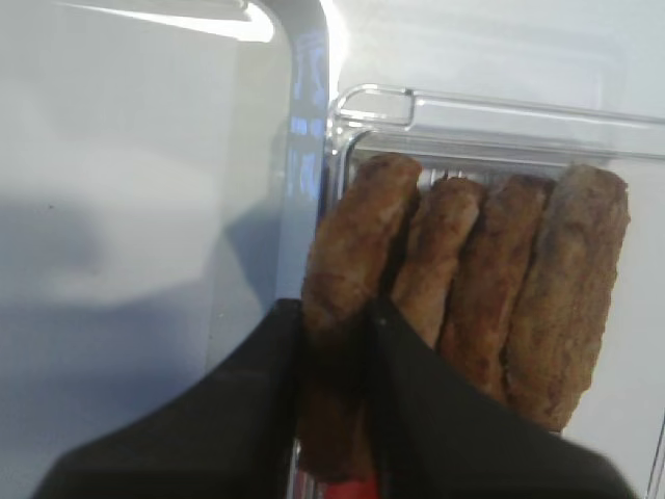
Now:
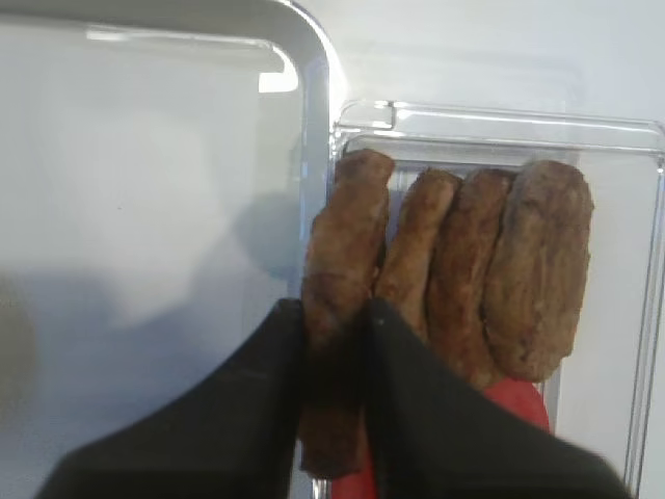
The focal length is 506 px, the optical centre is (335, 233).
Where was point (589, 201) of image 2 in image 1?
[626, 213]
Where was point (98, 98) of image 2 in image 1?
[25, 62]
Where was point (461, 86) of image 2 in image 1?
[484, 66]
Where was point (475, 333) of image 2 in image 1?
[495, 382]
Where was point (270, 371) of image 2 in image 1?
on the gripper
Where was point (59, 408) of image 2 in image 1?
out of view
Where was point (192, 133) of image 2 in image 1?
[150, 112]
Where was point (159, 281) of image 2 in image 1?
[107, 293]
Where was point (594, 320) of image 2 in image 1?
[609, 339]
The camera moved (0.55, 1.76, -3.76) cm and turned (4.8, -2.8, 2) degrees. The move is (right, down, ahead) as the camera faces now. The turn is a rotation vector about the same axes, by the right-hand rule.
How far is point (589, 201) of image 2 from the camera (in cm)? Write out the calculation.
Match in image 1: (626, 213)
Lens distortion: small
Corrected for the turn = (626, 213) rotated by (-4.8, 2.8, -2) degrees = (660, 245)
Shift in x = 660 - 589 = 71 px
Pixels from centre = 660 - 335 = 325 px
Depth = (focal length * move right - pixels from centre * move ahead) / shift = (506 * 0.55 - 325 * (-3.76)) / 71 = (278.3 - (-1222)) / 71 = 1500.3 / 71 = 21.1 cm
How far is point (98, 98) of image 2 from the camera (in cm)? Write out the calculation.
Match in image 1: (25, 62)
Lens distortion: small
Corrected for the turn = (25, 62) rotated by (-4.8, 2.8, -2) degrees = (60, 122)
Shift in x = 60 - 98 = -38 px
Pixels from centre = 60 - 335 = -275 px
Depth = (focal length * move right - pixels from centre * move ahead) / shift = (506 * 0.55 - (-275) * (-3.76)) / (-38) = (278.3 - 1034) / (-38) = -755.7 / (-38) = 19.9 cm
